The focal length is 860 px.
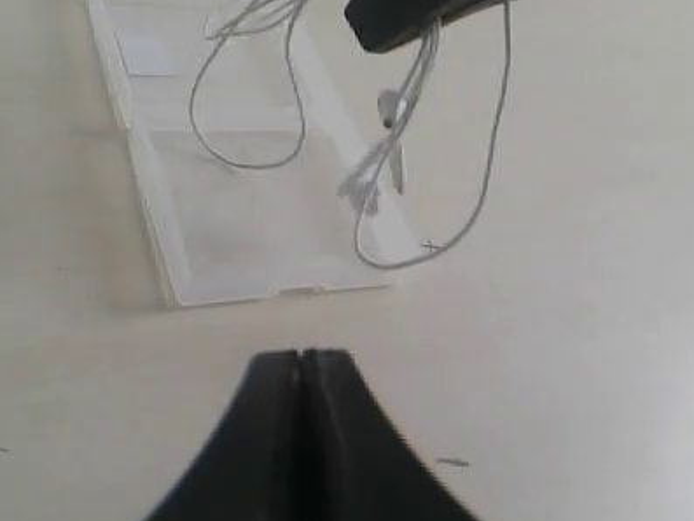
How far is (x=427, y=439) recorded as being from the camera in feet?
1.128

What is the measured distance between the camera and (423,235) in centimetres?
41.1

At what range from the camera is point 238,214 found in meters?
0.374

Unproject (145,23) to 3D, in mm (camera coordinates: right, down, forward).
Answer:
(-102, -120, 425)

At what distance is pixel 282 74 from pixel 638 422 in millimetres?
236

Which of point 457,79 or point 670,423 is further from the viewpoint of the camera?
point 457,79

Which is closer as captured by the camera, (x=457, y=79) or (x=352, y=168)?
(x=352, y=168)

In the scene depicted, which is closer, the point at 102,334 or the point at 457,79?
the point at 102,334

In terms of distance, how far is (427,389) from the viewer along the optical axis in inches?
14.12

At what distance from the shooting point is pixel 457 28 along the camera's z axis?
535 millimetres

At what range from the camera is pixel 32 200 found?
0.336 metres

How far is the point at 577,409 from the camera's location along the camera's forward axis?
384 millimetres

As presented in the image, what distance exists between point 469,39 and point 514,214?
143mm

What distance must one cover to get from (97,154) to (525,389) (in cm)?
20.9

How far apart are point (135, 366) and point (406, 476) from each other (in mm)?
242

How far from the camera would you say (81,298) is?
1.047 ft

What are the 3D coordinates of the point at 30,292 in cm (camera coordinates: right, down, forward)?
(-11.6, 1.2, 31.2)

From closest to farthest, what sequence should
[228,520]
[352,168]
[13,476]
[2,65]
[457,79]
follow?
1. [228,520]
2. [13,476]
3. [2,65]
4. [352,168]
5. [457,79]

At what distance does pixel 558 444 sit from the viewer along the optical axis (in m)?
0.368

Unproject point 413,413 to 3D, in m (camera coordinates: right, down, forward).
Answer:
(0.026, 0.060, 0.348)

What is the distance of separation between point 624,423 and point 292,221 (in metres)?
0.167

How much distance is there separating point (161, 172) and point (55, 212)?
0.052 m

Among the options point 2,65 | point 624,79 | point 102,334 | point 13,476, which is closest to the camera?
point 13,476
